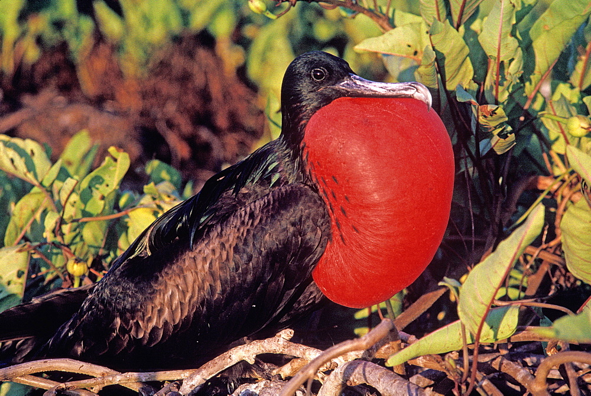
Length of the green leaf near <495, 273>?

122 millimeters.

